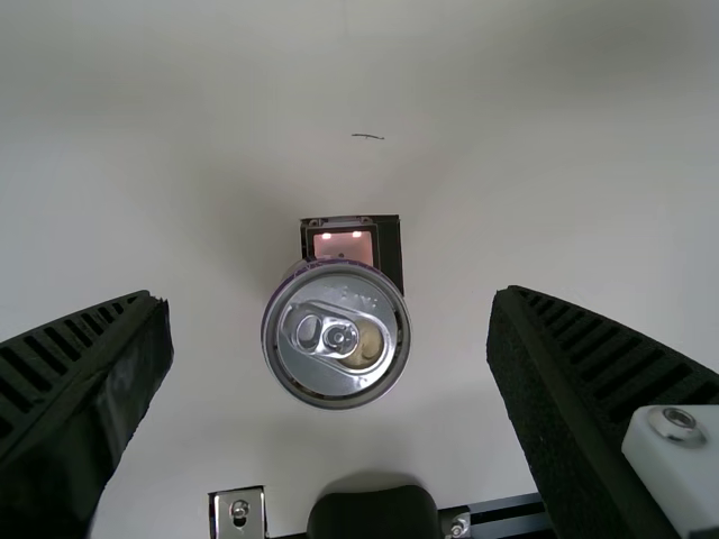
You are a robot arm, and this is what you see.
* **distance the purple can at (x=337, y=337) to the small black scanner at (x=391, y=241):** 145mm
* **the small black scanner at (x=391, y=241) vs the purple can at (x=337, y=337) nearer:** the purple can
* **the spot at pixel (x=536, y=519) depth:** 340mm
* **sensor-to-spot at pixel (x=621, y=249) distance:** 344mm
* **the spot at pixel (x=363, y=147) z distance from camera:** 313mm
* **the spot at pixel (x=555, y=106) behind the spot at pixel (x=298, y=300) (depth):** 151mm
* **camera-to-spot at pixel (x=191, y=53) distance:** 295mm
* **the spot at pixel (x=110, y=153) camera distance:** 289mm
